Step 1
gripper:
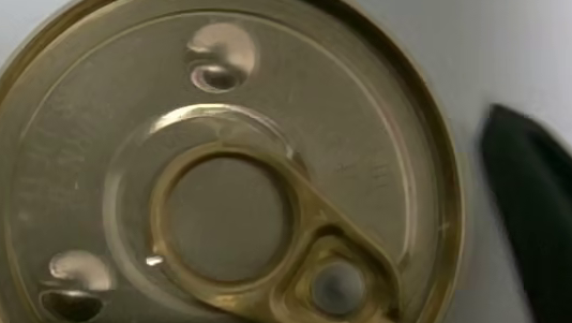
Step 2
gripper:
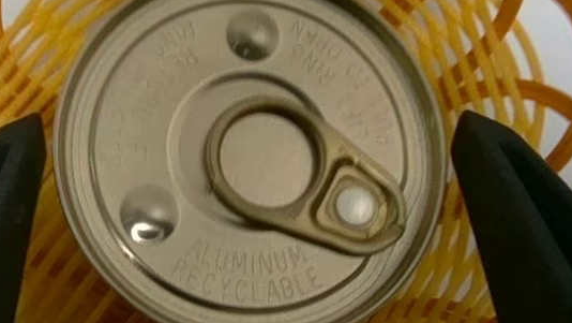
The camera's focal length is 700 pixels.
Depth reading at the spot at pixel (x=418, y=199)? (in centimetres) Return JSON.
{"result_cm": 12.2}
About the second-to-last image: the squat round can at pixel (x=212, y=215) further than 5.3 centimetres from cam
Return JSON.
{"result": true}
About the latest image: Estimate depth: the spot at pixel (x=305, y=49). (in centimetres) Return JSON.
{"result_cm": 12.2}
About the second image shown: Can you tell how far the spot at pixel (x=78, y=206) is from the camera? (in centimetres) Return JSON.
{"result_cm": 11.3}
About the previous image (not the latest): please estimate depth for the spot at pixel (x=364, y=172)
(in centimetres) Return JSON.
{"result_cm": 9.7}
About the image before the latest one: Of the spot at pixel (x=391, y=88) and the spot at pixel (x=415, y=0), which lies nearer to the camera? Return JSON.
{"result": "spot at pixel (x=391, y=88)"}
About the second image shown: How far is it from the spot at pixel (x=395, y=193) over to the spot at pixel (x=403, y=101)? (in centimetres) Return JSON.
{"result_cm": 1.7}
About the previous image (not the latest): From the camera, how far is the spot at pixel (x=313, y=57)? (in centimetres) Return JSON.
{"result_cm": 9.8}
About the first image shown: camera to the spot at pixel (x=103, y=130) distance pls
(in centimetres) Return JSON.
{"result_cm": 9.4}
